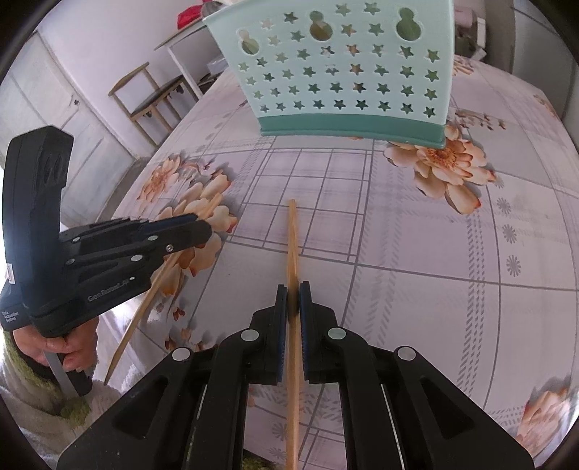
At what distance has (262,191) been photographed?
0.177 m

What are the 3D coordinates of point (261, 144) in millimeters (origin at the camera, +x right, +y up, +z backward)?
(-36, 98, -212)

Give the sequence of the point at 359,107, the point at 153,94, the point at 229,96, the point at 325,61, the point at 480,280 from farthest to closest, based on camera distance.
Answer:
1. the point at 153,94
2. the point at 229,96
3. the point at 359,107
4. the point at 325,61
5. the point at 480,280

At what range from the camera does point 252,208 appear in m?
0.172

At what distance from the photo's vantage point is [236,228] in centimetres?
16.6

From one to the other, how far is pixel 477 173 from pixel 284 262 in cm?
17.0

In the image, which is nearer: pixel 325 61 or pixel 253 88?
pixel 325 61

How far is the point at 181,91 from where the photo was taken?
1205 millimetres

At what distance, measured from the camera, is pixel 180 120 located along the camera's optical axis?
1.480m

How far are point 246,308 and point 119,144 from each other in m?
1.944

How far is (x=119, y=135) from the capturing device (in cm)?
115.6

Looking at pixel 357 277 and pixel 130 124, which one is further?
pixel 130 124

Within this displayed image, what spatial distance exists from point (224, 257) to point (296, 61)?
0.162 meters

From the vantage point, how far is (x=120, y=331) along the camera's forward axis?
5.95 inches

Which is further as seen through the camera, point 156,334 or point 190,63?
point 190,63

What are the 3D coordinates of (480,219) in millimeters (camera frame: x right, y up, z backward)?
(128, 14, -114)

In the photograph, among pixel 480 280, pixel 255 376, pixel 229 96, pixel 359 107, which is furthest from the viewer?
pixel 229 96

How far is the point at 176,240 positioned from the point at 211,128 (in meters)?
0.217

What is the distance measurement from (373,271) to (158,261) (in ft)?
0.427

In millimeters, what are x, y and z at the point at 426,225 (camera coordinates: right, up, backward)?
(83, 9, -125)

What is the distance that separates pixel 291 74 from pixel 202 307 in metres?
0.192

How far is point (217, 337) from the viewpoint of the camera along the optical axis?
127 mm

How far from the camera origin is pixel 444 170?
140 mm
